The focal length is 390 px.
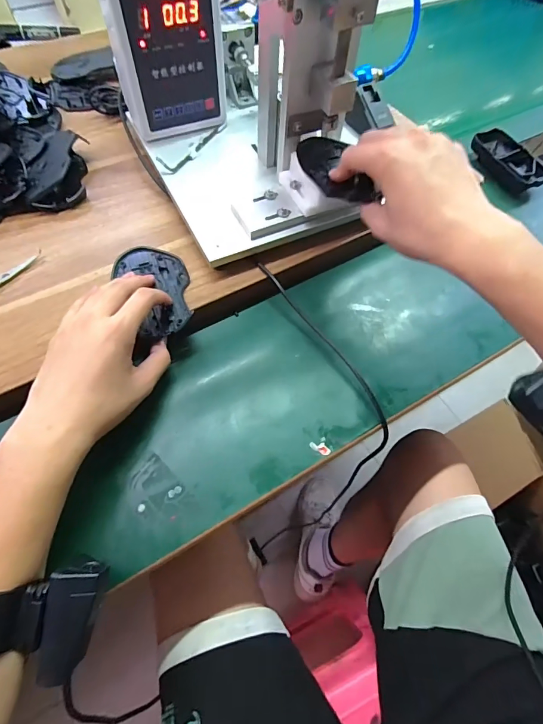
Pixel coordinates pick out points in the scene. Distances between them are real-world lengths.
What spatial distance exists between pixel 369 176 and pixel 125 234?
0.27m

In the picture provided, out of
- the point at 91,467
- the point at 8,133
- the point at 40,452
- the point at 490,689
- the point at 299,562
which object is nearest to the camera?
the point at 40,452

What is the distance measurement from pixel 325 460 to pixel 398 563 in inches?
9.82

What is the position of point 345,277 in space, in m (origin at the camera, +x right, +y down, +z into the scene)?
(0.082, -0.094, 0.433)

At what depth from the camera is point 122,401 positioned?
0.31 meters

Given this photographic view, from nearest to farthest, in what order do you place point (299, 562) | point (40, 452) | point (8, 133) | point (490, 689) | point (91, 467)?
1. point (40, 452)
2. point (91, 467)
3. point (490, 689)
4. point (8, 133)
5. point (299, 562)

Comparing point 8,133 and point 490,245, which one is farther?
point 8,133

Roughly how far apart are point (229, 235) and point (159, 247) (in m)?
0.08

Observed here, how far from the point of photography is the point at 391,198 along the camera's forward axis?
0.30m

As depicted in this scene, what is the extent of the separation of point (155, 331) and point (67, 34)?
27.47 inches

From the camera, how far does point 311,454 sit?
13.64 inches

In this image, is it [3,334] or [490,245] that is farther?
[3,334]

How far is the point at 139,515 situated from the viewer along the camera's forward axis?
31.4 cm

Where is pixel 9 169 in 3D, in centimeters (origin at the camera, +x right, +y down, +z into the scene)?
(-28.9, -21.2, 42.6)

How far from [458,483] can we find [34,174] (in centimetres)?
64.0

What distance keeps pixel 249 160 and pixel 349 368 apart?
0.28 metres

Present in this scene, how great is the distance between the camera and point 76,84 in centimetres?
56.3

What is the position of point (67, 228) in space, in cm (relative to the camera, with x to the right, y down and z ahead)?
(-22.4, -14.6, 42.5)

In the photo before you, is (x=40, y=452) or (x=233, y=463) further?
(x=233, y=463)

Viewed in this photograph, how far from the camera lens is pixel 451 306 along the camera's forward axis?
0.43 m

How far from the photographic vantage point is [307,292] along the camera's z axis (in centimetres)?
42.0

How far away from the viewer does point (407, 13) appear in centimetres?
98.9

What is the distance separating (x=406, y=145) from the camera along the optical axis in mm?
283
